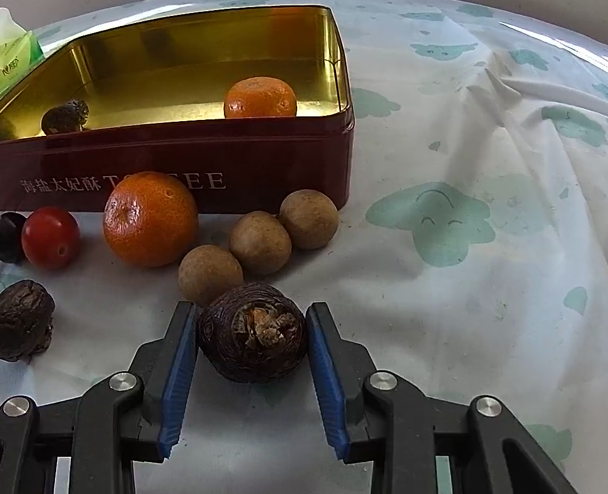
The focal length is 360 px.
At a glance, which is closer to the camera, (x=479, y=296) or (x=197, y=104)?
(x=479, y=296)

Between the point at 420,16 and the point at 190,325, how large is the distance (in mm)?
443

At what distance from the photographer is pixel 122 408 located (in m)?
0.067

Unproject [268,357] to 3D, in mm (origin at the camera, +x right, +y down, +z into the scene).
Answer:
(-10, 33, 106)

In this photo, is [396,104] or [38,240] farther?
[396,104]

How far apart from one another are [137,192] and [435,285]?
125 mm

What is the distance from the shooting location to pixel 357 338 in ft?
0.424

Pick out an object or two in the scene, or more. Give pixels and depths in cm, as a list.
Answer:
- dark wrinkled fruit [252, 331]: 10.6 cm
- red tomato [49, 236]: 13.3 cm
- dark plum [6, 236]: 13.8 cm
- tin [159, 166]: 14.6 cm

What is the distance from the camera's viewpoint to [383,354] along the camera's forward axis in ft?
0.411

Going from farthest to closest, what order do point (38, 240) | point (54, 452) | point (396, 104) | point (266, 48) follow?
1. point (266, 48)
2. point (396, 104)
3. point (38, 240)
4. point (54, 452)

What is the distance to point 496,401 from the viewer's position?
0.073 meters

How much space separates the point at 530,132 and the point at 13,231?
322 millimetres

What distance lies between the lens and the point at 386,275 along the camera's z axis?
14.6 cm

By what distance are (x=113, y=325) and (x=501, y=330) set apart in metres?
0.155

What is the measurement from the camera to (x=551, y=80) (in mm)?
274

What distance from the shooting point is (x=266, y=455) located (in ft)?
0.338

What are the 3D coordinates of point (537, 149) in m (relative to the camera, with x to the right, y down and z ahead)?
(0.156, -0.059, 0.198)

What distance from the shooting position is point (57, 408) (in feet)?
0.213
